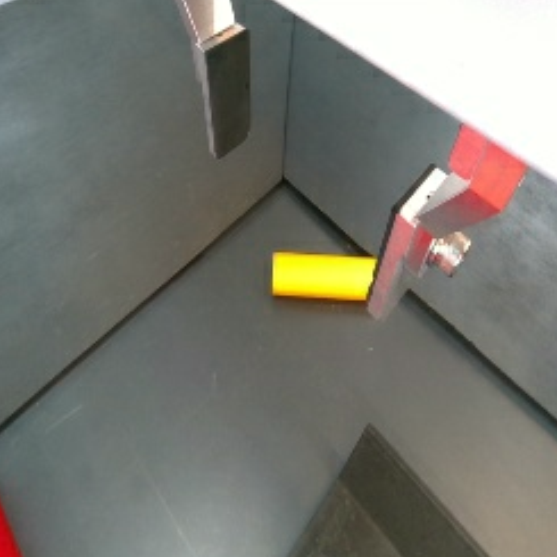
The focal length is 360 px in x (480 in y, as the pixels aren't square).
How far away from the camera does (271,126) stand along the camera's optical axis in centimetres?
39.8

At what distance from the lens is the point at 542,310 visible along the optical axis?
289 millimetres

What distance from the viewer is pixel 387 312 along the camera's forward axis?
0.434ft

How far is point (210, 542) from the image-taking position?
0.822ft

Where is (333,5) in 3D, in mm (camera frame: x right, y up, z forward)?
(12, 45, 78)

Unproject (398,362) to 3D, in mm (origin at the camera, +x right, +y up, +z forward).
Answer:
(107, -56, 316)

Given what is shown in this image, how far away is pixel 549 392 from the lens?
0.938 feet

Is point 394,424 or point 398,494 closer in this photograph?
point 398,494

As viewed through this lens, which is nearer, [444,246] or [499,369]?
[444,246]

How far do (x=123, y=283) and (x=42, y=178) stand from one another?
9.1cm

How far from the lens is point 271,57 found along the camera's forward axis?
0.394 metres

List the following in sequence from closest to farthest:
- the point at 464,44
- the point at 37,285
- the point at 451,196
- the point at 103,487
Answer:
the point at 464,44 → the point at 451,196 → the point at 103,487 → the point at 37,285

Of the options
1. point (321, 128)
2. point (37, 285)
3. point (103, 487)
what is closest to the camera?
point (103, 487)

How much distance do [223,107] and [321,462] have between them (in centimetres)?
21.1

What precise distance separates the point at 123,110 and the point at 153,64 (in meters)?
0.044

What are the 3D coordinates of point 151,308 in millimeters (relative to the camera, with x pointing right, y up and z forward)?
(-122, -21, 339)

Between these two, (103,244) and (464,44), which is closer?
(464,44)

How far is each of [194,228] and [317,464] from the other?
20.3 centimetres

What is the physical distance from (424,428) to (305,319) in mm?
121

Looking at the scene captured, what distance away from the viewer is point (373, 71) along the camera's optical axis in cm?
36.0

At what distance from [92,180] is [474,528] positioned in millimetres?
366

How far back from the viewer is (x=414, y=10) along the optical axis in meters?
0.069

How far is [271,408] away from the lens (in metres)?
0.296
